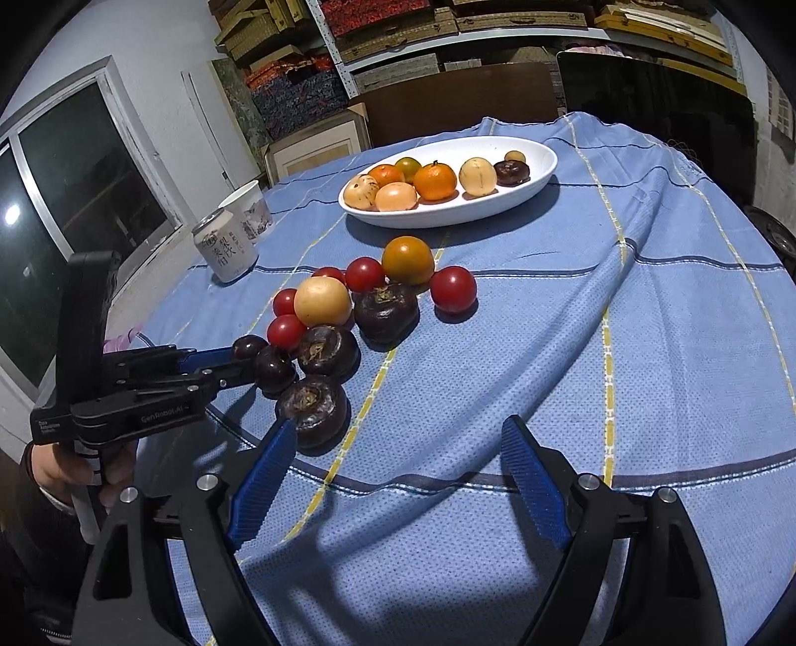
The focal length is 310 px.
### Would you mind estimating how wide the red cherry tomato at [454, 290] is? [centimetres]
2.9 centimetres

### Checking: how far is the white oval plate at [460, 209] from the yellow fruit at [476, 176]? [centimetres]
6.8 centimetres

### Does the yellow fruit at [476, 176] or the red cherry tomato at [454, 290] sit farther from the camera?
the yellow fruit

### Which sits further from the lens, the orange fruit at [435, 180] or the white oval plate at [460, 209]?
the orange fruit

